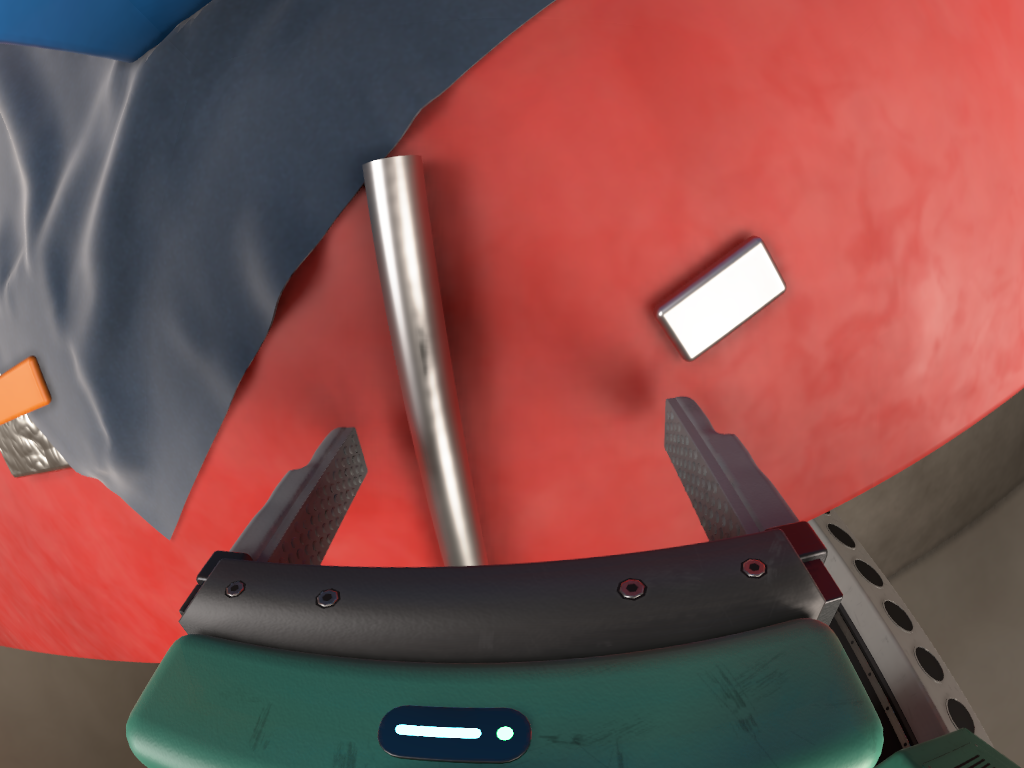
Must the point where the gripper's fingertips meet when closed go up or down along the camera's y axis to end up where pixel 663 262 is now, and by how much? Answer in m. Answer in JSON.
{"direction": "up", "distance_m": 0.062}

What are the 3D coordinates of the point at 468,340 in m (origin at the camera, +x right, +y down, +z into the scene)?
(-0.016, -0.016, 0.169)

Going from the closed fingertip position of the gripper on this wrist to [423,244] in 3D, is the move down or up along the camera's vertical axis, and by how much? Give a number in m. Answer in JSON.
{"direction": "up", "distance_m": 0.063}

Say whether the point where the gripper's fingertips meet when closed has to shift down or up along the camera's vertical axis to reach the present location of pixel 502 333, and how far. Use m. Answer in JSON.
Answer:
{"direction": "up", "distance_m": 0.037}

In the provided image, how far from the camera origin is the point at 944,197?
5.26 inches

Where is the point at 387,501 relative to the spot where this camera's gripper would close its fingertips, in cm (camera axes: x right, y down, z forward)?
(-5.5, 3.3, 3.5)

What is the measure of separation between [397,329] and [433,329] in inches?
0.47

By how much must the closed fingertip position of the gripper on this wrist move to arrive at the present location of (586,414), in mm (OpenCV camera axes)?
(30, -7, 15)

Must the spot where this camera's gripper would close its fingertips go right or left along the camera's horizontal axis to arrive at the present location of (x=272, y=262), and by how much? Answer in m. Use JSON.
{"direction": "left", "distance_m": 0.086}

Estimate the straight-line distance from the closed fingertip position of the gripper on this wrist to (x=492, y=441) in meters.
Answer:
0.022

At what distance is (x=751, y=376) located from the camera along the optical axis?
171mm

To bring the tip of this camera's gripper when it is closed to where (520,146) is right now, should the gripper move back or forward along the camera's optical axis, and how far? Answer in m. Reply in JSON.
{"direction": "back", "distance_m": 0.022}

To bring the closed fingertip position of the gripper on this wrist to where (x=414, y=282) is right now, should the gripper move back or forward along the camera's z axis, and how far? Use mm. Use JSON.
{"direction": "back", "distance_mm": 22}

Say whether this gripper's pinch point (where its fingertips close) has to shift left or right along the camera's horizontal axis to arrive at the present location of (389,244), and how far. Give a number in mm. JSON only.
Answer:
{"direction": "left", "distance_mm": 37}

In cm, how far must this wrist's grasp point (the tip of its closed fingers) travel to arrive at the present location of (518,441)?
2.1

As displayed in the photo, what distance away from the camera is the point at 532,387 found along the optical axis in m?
0.175

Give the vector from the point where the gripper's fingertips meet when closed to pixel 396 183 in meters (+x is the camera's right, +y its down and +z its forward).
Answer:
(-0.034, -0.080, -0.034)

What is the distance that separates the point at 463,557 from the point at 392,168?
150 millimetres

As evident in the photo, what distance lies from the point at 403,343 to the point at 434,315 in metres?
0.014

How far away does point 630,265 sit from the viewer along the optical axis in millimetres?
156
